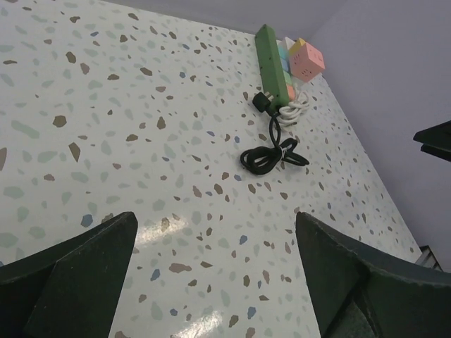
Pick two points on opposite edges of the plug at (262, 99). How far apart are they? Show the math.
Actual size ~ 3.6 cm
Endpoints: (256, 94), (269, 106)
Size in pixels = sqrt((269 - 256)**2 + (106 - 94)**2) = 18 px
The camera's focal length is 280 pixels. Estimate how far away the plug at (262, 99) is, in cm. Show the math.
Depth = focal length * actual size / size in pixels = 280 * 3.6 / 18 = 56.0 cm
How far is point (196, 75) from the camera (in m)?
0.529
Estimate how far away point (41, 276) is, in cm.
7.2
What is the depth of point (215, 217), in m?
0.417
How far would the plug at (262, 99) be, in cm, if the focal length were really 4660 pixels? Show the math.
Depth = focal length * actual size / size in pixels = 4660 * 3.6 / 18 = 932.0 cm
